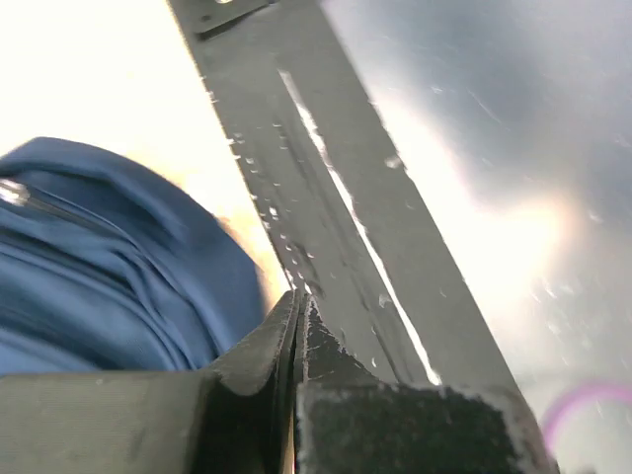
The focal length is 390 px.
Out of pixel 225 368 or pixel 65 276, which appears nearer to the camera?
pixel 225 368

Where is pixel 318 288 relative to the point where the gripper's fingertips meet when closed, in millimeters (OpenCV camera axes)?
(5, 10, 122)

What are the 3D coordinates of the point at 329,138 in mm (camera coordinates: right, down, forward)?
(5, -75, 284)

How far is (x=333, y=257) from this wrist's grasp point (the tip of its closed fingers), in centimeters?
12.5

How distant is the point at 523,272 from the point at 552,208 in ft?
0.16

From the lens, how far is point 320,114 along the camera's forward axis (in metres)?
0.29

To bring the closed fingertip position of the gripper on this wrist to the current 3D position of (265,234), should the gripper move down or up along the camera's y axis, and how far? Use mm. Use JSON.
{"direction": "up", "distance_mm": 29}

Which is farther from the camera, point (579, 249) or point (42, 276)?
point (579, 249)

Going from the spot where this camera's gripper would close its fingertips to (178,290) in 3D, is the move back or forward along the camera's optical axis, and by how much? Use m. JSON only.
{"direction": "forward", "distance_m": 0.085}

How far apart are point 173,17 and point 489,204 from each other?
0.29 metres

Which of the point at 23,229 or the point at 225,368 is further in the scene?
the point at 23,229

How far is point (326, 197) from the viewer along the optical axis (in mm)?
278

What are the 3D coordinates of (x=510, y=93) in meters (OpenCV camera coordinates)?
(0.137, -0.107, 0.279)

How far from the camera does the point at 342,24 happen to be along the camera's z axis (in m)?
0.30

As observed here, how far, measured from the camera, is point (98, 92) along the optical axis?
311 millimetres

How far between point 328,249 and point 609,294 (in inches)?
7.49

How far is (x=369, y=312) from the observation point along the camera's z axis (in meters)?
0.26

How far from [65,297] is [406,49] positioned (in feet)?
0.94

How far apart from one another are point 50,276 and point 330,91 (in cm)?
22.3

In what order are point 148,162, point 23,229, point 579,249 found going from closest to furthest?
point 23,229, point 579,249, point 148,162

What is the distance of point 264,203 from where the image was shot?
28.4 cm

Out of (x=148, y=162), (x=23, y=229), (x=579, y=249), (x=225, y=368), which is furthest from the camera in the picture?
(x=148, y=162)

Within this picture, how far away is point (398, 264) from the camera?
0.27m

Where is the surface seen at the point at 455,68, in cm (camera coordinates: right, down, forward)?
(9.9, -12.8, 28.5)

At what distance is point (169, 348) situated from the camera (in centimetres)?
22.7

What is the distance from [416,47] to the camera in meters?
0.29

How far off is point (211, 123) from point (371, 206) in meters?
0.14
